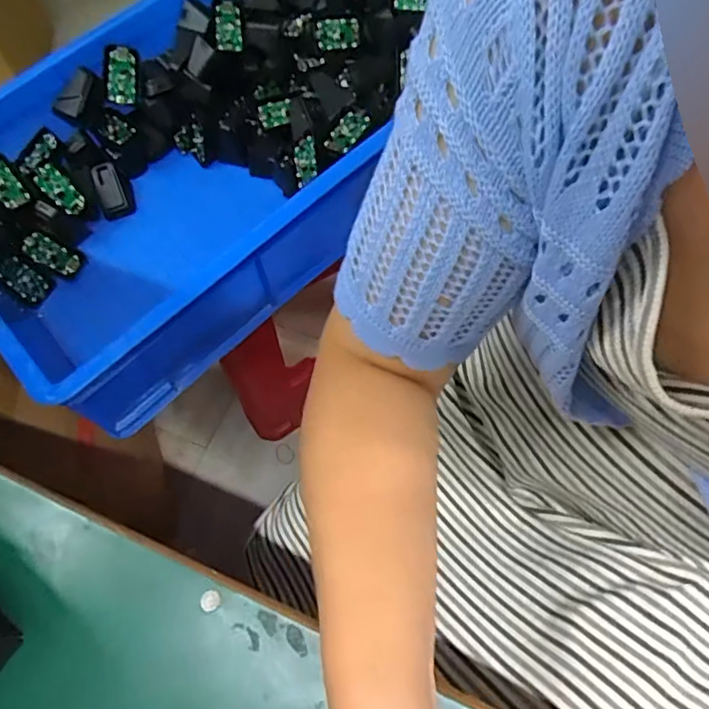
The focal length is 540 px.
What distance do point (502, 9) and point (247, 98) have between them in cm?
62.5

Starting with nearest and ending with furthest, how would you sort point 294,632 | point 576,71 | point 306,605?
point 576,71 < point 294,632 < point 306,605

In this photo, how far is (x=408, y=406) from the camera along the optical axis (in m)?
0.279

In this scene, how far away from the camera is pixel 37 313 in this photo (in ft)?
2.109

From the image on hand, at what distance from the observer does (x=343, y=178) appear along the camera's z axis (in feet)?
1.705

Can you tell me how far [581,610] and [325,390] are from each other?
0.755ft

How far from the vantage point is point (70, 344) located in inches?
25.30

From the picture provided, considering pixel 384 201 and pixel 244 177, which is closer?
pixel 384 201

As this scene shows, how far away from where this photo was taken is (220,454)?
1.030 m

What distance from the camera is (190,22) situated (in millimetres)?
690

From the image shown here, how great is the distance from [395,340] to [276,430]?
81.4cm

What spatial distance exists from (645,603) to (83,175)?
714 millimetres

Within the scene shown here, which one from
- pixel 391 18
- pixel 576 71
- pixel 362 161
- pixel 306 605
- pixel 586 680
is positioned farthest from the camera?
pixel 391 18

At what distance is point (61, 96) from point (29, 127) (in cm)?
5.5

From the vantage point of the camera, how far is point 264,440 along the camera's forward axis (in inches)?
41.66

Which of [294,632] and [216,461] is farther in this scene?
[216,461]

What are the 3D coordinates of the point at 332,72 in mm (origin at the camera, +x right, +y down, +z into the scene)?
(-27, -338, 636)

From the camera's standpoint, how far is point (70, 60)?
0.614m

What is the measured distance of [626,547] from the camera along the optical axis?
365mm

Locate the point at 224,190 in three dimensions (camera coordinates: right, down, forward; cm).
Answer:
(-17.5, -22.1, 70.9)

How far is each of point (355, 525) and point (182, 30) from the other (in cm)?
70.8

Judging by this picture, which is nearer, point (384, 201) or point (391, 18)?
point (384, 201)

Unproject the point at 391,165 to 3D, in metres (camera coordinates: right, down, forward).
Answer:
(0.016, -0.083, 0.237)
